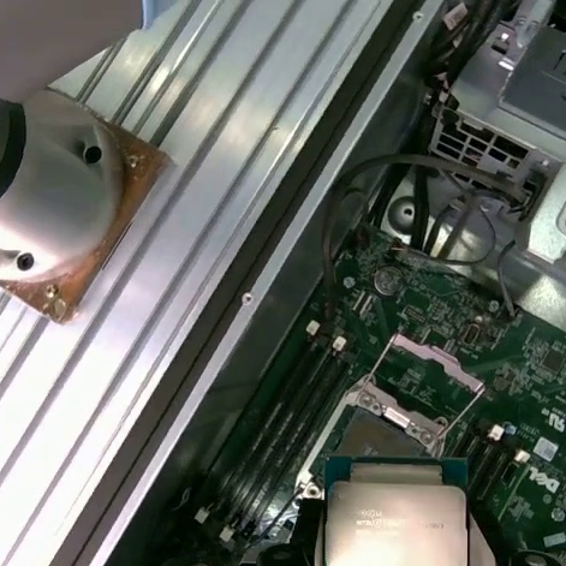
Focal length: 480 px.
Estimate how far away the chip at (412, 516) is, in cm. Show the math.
Real size ~ 4.5 cm
Edge pixels: (323, 516), (468, 516)
Apparent size = 468 - 323 = 145 px
Depth = focal length * real size / apparent size = 480 * 4.5 / 145 = 14.9 cm
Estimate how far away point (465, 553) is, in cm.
14.5
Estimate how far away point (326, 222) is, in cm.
24.3
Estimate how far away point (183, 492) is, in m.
0.306
